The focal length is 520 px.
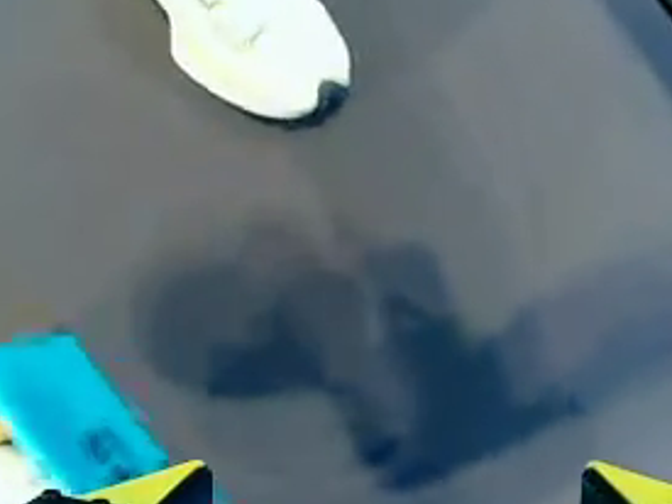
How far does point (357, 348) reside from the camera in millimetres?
386

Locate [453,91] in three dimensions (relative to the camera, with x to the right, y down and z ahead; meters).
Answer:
(0.095, -0.134, 0.409)

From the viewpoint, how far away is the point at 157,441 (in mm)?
368

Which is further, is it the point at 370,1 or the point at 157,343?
the point at 370,1

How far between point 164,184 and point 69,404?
0.180 m

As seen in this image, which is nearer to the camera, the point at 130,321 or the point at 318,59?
the point at 318,59

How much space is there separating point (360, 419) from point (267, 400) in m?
0.072

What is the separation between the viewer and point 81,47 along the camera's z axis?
39.5cm

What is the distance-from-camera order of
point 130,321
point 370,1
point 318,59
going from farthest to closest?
point 370,1 > point 130,321 > point 318,59

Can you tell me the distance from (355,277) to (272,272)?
0.206ft

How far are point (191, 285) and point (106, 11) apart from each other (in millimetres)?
262

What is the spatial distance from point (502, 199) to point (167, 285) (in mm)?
273

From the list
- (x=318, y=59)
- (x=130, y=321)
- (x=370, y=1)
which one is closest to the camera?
(x=318, y=59)

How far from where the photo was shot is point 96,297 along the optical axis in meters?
0.377

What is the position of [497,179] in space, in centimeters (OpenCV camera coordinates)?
(13.0, -6.0, 40.4)

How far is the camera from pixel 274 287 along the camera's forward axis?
38.6 centimetres

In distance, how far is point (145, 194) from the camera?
387 mm

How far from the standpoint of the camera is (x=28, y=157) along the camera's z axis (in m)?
0.383

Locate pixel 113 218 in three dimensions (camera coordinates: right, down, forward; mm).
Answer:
(-177, -27, 383)

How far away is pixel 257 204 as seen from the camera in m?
0.391

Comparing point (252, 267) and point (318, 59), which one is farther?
point (252, 267)

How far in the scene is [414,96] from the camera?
1.333 ft

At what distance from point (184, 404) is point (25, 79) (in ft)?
1.043
